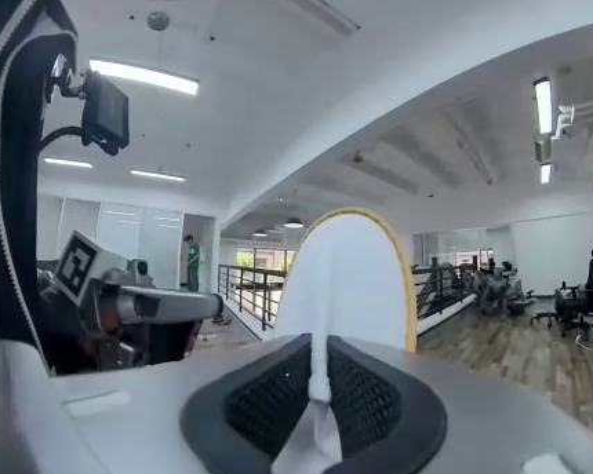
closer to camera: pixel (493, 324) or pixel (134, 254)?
pixel (493, 324)
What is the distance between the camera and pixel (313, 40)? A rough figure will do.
6 feet
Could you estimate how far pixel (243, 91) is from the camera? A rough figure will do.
9 feet
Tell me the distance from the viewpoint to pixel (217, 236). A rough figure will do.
19 feet
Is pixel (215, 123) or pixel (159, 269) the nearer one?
pixel (215, 123)
